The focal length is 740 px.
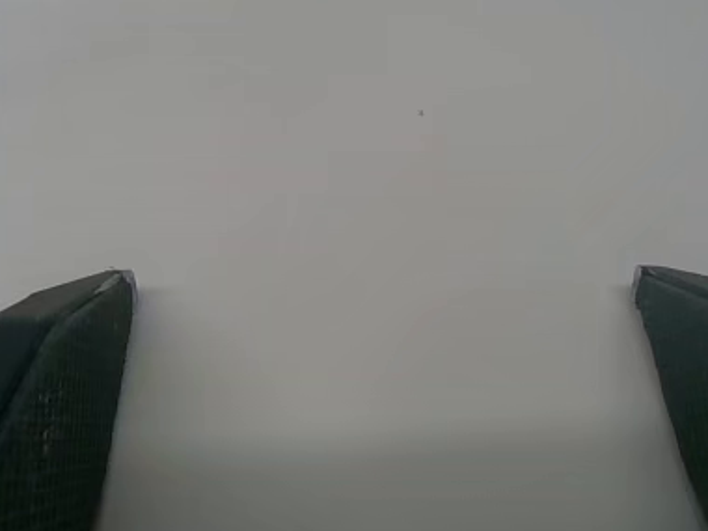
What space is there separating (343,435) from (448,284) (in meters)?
0.027

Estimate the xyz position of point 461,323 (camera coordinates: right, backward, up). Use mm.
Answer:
(15, -101, -8)

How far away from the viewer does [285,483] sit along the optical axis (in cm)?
8.9

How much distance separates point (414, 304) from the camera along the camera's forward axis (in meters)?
0.103

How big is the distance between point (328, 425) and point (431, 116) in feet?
0.192

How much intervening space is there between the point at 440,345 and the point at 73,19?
4.05 inches

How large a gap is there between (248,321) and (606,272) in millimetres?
51

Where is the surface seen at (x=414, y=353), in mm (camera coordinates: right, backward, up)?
(8, -99, -12)

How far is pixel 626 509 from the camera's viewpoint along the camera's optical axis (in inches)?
3.50

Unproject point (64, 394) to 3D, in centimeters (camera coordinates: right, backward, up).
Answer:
(-2.9, -7.4, -1.3)

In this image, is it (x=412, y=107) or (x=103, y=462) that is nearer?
(x=103, y=462)

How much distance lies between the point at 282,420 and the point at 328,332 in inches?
0.54

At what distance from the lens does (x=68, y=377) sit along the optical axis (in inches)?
2.95

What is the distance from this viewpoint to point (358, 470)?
3.53 inches

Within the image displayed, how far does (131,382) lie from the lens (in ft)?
0.314

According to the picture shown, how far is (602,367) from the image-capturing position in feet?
0.324

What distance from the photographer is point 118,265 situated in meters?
0.106

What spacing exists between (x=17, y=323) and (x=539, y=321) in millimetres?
66

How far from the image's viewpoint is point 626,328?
4.03 inches

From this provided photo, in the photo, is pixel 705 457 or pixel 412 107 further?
pixel 412 107
